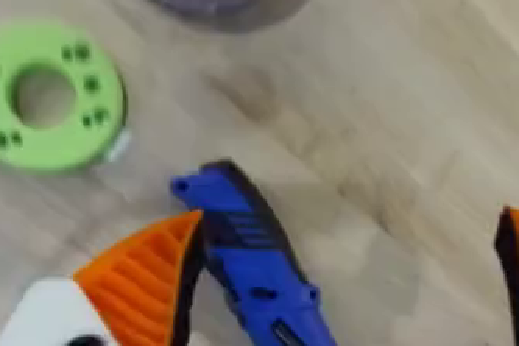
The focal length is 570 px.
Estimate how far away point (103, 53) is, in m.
0.35
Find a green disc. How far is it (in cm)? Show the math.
Pixel: (41, 94)
Opposite edges: (40, 22), (40, 170)
Size in pixels = 170 - 22 = 148 px
Physical size ~ 8.8 cm
Depth = focal length * physical size / size in pixels = 570 * 8.8 / 148 = 33.9 cm
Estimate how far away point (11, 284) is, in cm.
35.5
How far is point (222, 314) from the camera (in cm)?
39.7
